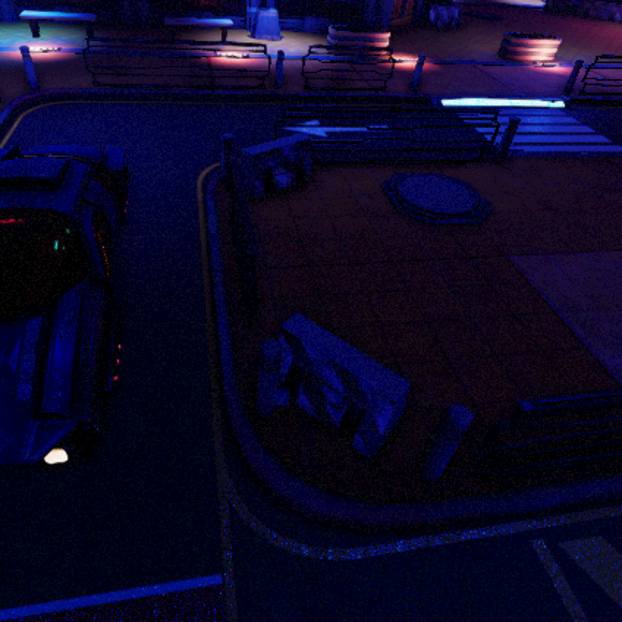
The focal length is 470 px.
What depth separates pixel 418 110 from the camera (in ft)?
32.0

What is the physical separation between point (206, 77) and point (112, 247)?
9.21 m

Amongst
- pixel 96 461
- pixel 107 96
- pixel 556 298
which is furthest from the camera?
pixel 107 96

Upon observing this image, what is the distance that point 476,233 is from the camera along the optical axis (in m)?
8.73

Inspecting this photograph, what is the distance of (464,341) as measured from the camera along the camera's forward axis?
665cm

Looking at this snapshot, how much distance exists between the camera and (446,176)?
33.3 ft

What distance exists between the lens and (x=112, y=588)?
4175 millimetres

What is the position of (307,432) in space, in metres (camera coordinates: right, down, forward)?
(-0.06, 1.31, 5.31)

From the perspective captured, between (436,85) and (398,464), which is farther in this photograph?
(436,85)

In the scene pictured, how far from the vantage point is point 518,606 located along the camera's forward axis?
4546 mm

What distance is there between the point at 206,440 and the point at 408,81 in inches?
564

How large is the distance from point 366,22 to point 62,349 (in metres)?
20.3

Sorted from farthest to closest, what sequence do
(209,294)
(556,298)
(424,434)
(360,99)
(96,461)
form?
(360,99) → (556,298) → (209,294) → (424,434) → (96,461)

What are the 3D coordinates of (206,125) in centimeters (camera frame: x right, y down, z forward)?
(-272, -481, 1158)

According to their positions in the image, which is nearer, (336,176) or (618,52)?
(336,176)

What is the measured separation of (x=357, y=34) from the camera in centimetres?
1655

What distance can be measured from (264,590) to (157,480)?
1.48m

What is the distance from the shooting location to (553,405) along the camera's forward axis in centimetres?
438

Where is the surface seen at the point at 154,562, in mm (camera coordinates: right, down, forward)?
(-1432, 2256, 4365)

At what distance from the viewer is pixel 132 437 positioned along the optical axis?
5195 millimetres

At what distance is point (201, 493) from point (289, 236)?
14.8 feet

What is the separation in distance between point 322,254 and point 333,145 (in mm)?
4884

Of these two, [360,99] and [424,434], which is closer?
[424,434]
